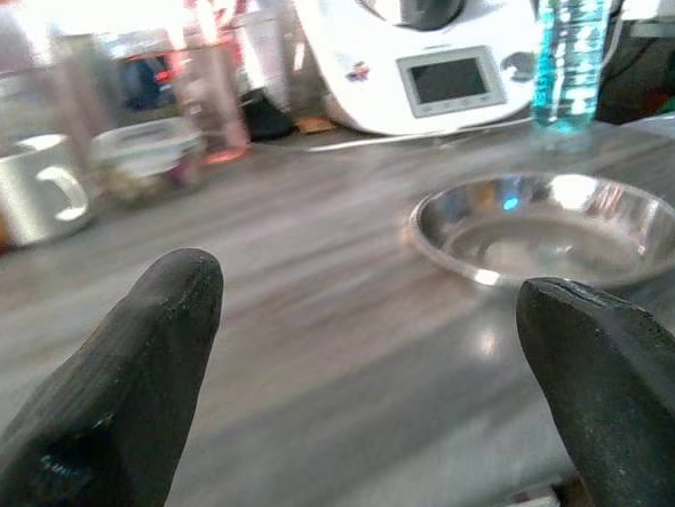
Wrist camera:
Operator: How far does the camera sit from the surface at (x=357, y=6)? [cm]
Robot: Close to 59cm.
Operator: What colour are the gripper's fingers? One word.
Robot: Black
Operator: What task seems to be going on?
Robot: Possibly reaching for a metal dish
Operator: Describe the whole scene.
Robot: Two dark gripper fingers reach over a grey, wood-patterned countertop with a shiny round metal dish on the right. Behind it are a white appliance with a small screen and a clear bluish bottle. A silvery mug, a clear container and other blurry items stand on the left.
